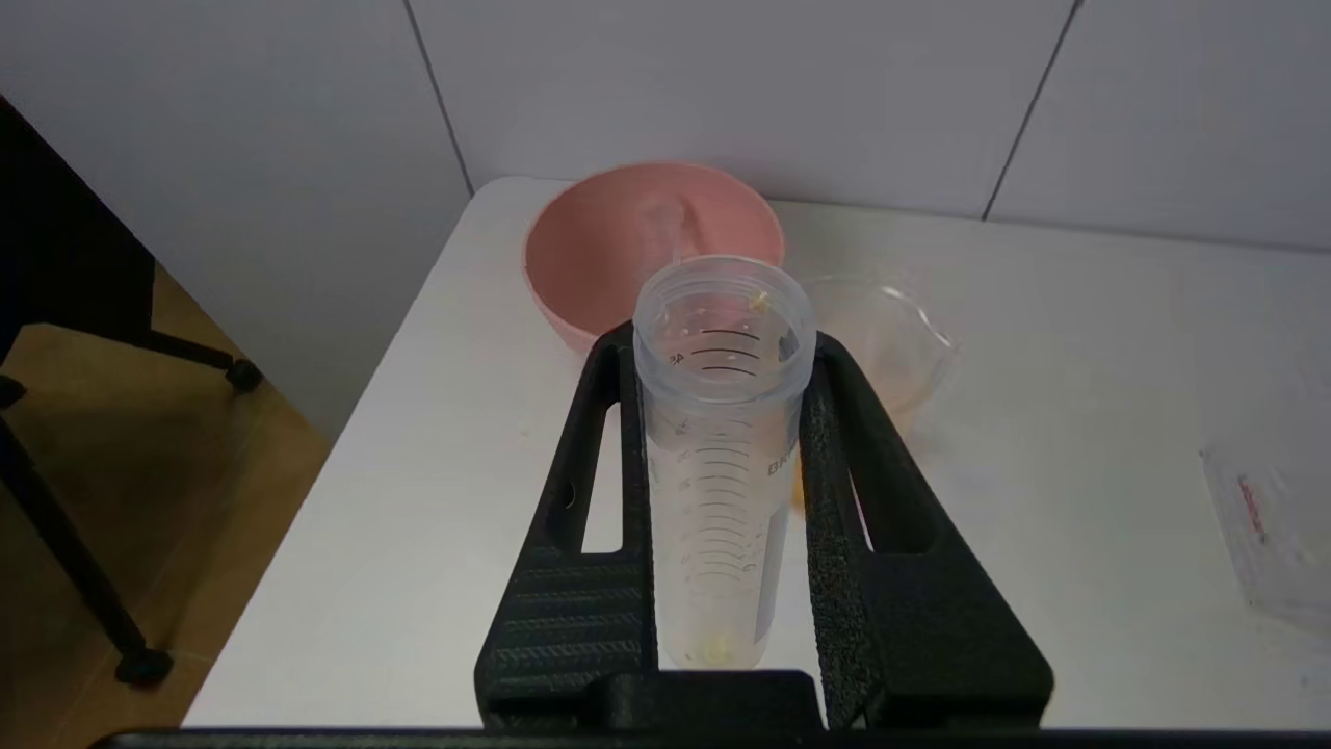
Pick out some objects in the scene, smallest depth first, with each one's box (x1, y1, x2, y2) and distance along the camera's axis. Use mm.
clear plastic bag: [1201, 402, 1331, 640]; 356 mm
pink bowl: [524, 162, 784, 354]; 435 mm
black office chair: [0, 98, 262, 686]; 897 mm

